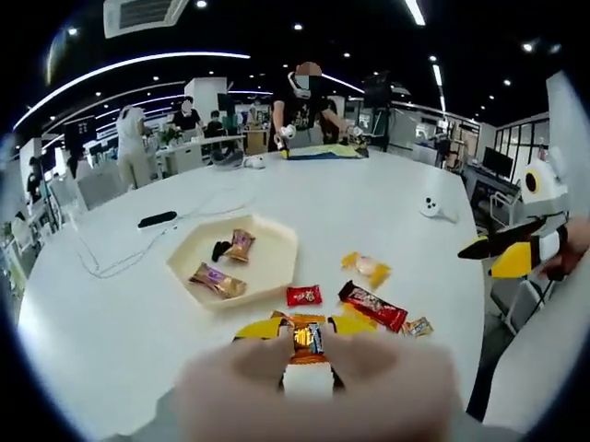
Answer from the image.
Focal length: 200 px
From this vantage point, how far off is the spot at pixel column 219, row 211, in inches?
About 18 inches.

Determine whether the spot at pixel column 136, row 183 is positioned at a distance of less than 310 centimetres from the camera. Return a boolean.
true

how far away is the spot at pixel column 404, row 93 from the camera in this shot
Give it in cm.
Maybe 440 centimetres.

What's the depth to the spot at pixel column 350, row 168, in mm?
About 876 millimetres from the camera.

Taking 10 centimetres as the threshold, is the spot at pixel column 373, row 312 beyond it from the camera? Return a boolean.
true

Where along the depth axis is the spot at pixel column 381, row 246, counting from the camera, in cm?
It's roughly 35 centimetres from the lens.

